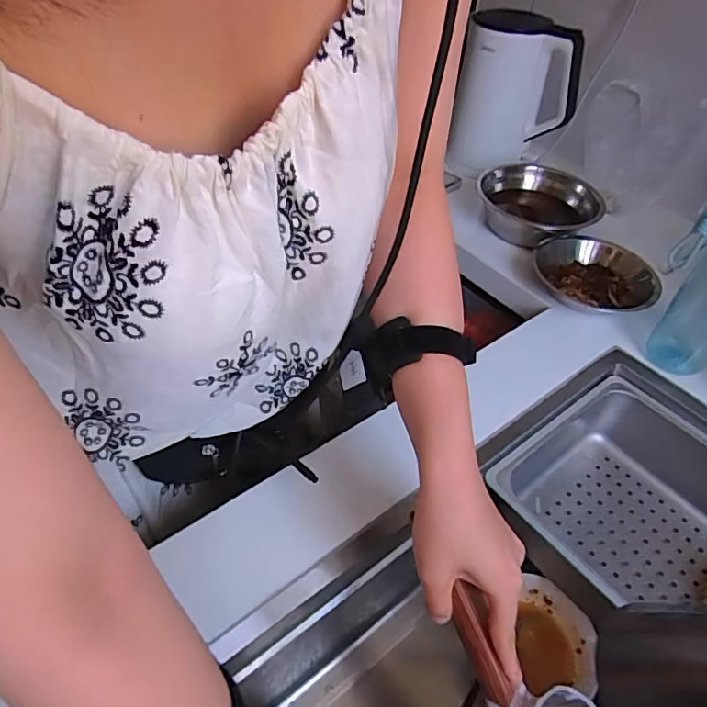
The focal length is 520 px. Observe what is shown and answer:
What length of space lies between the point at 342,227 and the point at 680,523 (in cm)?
57.7

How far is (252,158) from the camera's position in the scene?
24.1cm

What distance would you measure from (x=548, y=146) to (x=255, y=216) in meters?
0.89

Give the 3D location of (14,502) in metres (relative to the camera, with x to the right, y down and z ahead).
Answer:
(-0.126, 0.055, 0.193)

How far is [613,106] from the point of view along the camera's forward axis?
35.11 inches

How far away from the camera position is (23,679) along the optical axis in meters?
0.21

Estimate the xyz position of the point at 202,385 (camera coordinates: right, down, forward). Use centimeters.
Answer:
(-9.7, 2.0, 33.2)

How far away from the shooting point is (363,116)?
269 mm

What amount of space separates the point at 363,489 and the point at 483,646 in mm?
171

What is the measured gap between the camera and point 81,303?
0.836 ft

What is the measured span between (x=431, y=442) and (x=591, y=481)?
39.6cm

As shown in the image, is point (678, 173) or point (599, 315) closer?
point (599, 315)

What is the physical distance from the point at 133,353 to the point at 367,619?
450mm

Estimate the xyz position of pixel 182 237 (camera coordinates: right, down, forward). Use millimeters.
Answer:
(-80, -54, 241)

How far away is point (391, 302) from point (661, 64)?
0.79 meters

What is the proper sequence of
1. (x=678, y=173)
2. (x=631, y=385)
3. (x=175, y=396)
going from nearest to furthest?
(x=175, y=396) → (x=631, y=385) → (x=678, y=173)

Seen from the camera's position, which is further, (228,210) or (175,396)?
(175,396)

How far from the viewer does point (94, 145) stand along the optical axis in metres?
0.20

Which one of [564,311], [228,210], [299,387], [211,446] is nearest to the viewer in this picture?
[228,210]

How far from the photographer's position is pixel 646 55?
2.800 feet

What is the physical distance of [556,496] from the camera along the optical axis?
2.075ft

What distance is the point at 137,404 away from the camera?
35.4cm

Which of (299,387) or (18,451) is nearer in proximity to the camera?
(18,451)
